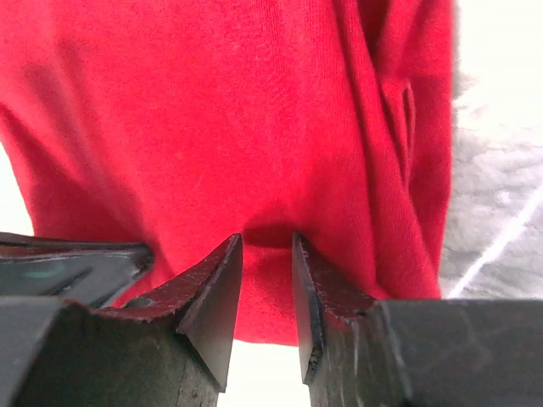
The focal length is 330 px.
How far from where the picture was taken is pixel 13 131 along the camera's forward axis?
0.681 ft

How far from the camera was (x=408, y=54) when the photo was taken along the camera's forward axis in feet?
0.33

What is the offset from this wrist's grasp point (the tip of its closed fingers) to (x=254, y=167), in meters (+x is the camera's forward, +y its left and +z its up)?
(-0.010, 0.005, 0.033)

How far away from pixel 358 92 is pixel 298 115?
0.02 meters

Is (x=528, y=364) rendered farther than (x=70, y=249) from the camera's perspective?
No

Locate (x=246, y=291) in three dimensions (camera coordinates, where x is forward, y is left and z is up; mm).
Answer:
(163, 16, -44)

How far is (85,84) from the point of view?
17.1cm

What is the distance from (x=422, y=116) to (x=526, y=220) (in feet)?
0.16

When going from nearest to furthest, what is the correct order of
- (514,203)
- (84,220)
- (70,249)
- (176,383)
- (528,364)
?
(528,364) < (176,383) < (514,203) < (70,249) < (84,220)

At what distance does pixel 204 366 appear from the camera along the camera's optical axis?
0.09 metres

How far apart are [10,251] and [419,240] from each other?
7.36 inches

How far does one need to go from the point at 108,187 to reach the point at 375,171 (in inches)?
6.39

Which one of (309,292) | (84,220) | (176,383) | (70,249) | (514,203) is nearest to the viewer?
(176,383)

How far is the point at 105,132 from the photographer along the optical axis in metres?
0.18

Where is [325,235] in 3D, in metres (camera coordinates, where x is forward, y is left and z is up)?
(0.131, -0.018, -0.013)

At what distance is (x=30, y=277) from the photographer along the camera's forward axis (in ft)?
0.54

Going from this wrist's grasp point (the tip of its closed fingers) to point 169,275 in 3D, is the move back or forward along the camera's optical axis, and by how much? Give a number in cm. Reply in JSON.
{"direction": "forward", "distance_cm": 5.1}

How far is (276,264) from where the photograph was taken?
0.15 metres

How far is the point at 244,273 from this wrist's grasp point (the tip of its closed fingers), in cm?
2.3

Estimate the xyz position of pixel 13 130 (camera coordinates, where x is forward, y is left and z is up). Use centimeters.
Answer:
(20.8, 16.7, 4.5)

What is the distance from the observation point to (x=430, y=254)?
0.12 metres

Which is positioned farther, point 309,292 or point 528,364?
point 309,292

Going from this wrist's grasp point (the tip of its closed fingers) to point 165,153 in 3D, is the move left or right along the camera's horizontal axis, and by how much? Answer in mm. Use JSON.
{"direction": "left", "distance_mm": 50}

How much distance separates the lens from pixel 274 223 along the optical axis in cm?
14.7

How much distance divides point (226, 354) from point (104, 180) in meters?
0.14

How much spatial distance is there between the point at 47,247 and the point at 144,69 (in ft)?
0.35

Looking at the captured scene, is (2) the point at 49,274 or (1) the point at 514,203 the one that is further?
(2) the point at 49,274
